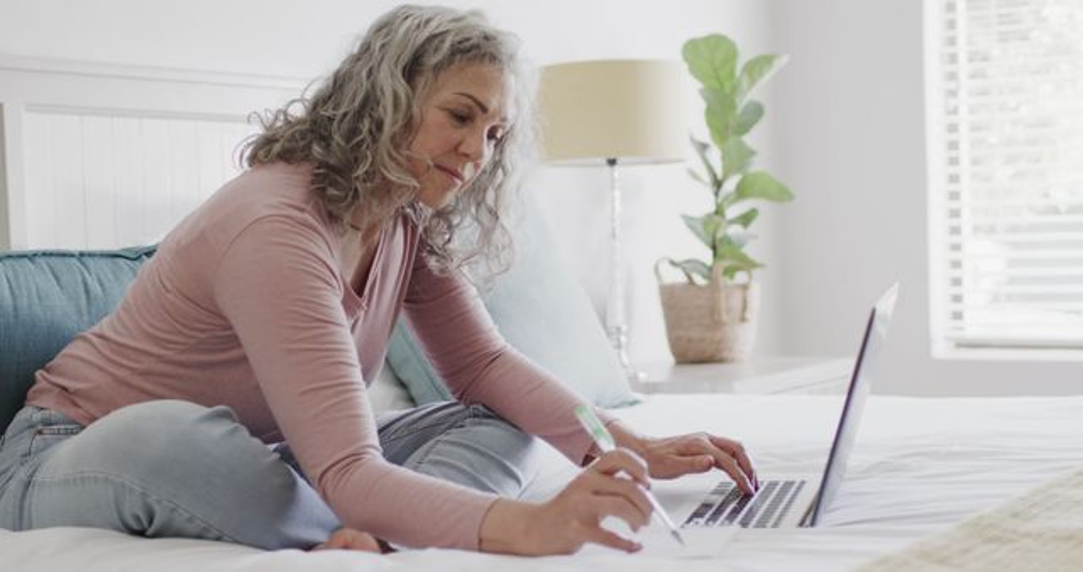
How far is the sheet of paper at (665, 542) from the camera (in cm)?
131.8
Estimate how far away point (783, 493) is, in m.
1.513
